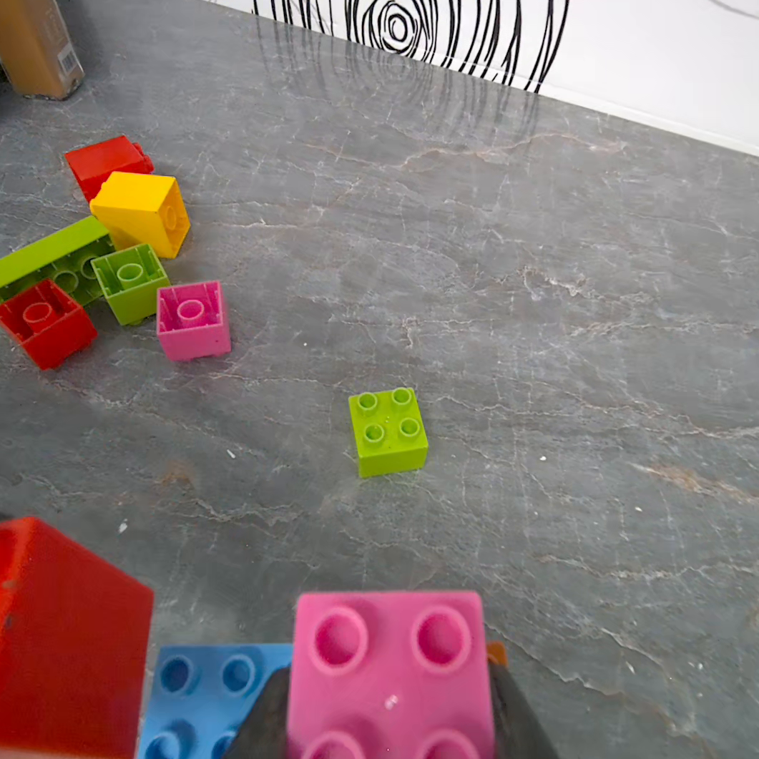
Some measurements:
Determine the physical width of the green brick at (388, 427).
3.1 centimetres
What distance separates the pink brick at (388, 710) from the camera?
7.3 centimetres
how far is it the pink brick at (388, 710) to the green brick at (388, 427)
14.9 centimetres
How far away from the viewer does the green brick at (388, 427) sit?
21.7 centimetres
